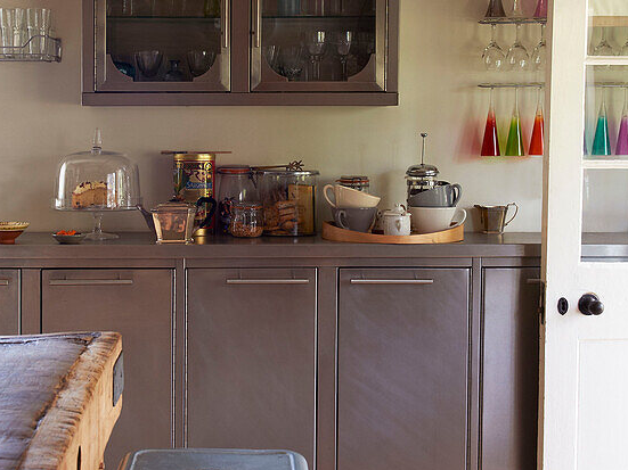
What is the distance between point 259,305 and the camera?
10.1 ft

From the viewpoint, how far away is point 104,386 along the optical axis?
70.7 inches

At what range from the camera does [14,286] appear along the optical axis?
302 cm

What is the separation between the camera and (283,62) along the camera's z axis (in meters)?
3.19

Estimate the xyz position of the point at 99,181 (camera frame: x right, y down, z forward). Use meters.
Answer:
(-0.78, -0.19, 3.29)

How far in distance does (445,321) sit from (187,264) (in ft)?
2.89

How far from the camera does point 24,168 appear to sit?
3.45 m

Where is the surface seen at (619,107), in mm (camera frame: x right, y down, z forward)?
(990, -418, 3055)

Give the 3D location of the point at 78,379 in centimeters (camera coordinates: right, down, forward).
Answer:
(-43, 27, 168)

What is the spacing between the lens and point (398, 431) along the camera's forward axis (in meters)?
3.17

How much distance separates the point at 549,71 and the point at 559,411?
43.7 inches

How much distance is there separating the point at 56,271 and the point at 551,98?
1714 mm

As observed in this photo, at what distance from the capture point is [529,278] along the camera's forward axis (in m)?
3.17

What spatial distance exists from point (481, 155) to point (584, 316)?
769mm

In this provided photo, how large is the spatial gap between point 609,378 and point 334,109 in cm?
134

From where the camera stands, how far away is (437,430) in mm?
3183

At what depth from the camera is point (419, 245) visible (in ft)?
10.3

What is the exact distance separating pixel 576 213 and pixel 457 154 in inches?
25.2
